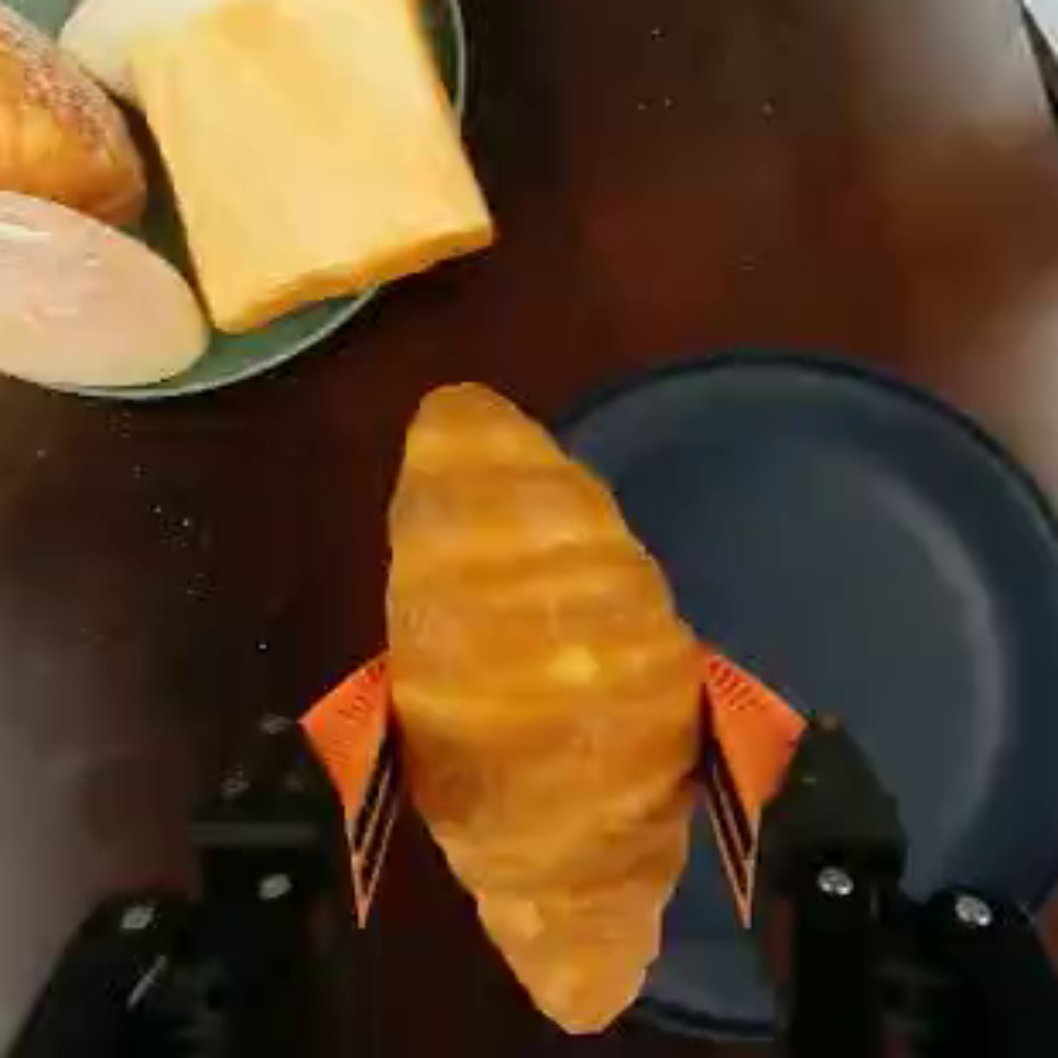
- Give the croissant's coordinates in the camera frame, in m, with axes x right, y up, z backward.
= (-0.001, -0.026, -0.153)
